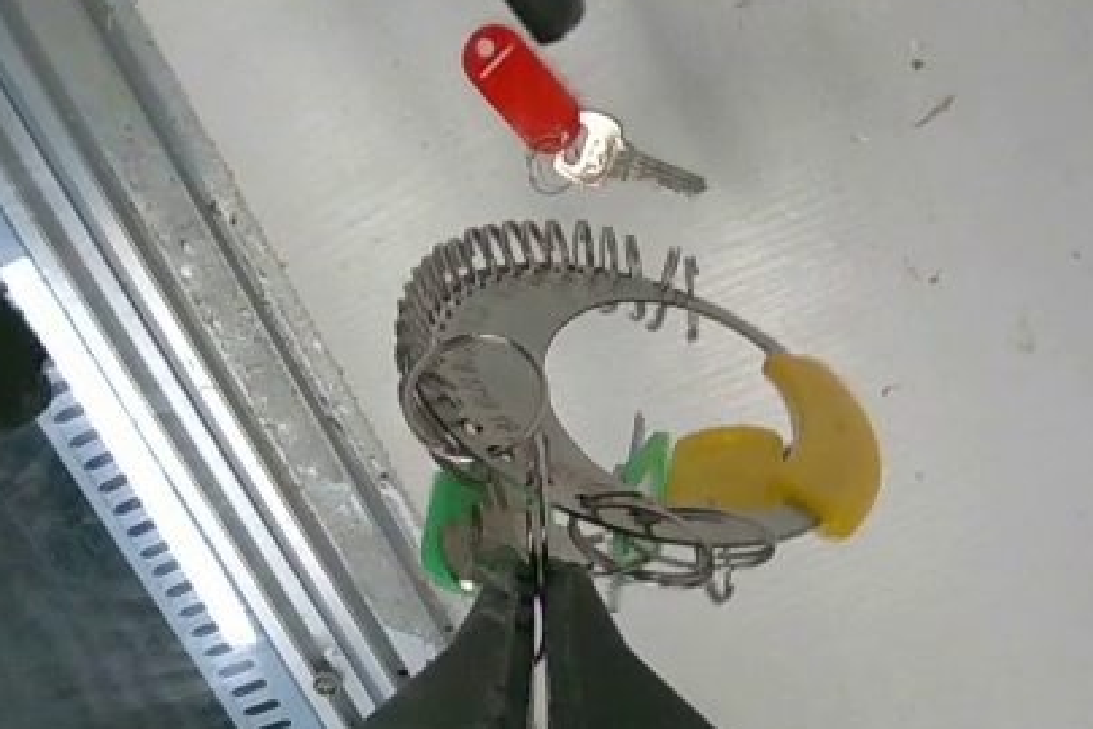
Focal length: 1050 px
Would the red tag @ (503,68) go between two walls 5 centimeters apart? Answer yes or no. Yes
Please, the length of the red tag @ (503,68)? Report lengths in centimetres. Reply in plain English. That's around 4.9 centimeters.
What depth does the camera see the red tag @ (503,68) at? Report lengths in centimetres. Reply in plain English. Looks like 35.3 centimeters.
